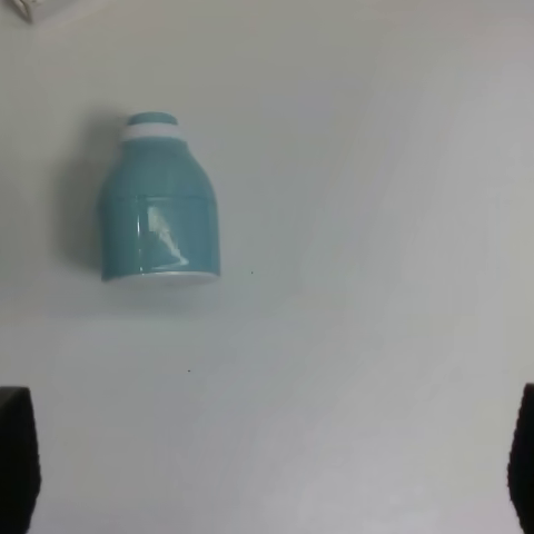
Q1. Can you see if the pencil sharpener near [159, 204] is left of the fingertips? Yes or no?
A1. Yes.

Q2. How far is the pencil sharpener near [159, 204] beyond where the jaws currently end, along the gripper axis? Tell me briefly.
A2. Something like 20.8 cm.

